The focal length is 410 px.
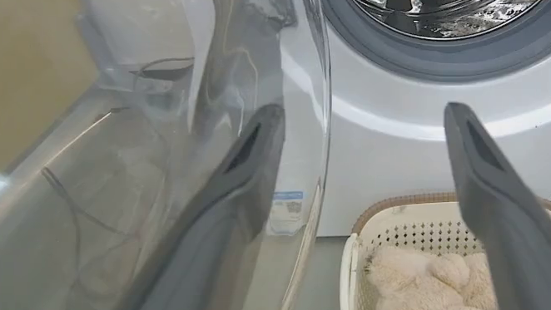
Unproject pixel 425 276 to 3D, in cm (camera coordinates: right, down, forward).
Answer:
(18.2, 15.1, 49.4)

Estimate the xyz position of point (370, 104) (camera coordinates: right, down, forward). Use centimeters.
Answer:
(12.0, -6.3, 51.0)

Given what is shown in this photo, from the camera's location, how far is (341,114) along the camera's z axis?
51.0cm

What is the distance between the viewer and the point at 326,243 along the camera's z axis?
71.7 cm

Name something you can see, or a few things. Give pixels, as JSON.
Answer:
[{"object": "glass", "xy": [52, 52]}]

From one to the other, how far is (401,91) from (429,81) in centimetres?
3.8

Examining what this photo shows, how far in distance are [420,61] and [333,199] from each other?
25.4cm

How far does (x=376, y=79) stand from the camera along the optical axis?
485mm

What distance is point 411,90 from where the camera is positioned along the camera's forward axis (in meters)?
0.48

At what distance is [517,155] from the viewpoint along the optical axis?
1.626 ft

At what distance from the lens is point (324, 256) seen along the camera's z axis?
703mm

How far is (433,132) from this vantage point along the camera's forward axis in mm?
511

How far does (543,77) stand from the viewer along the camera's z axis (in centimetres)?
43.0
